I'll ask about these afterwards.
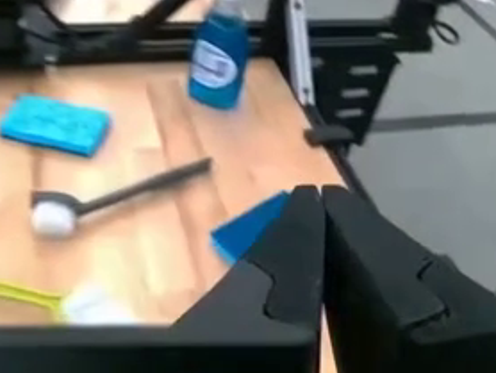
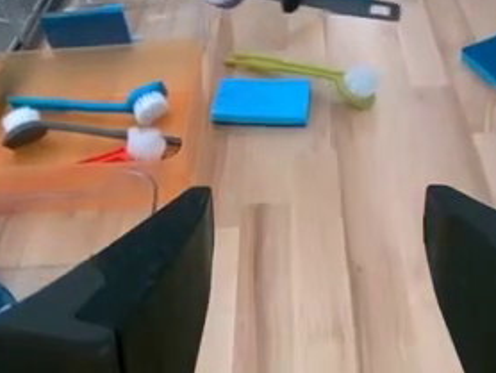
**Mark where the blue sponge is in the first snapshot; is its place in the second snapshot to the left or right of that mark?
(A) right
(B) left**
(A)

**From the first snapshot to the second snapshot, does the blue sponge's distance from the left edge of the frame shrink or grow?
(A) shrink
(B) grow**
(B)

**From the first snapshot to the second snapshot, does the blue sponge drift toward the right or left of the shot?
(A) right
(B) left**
(A)

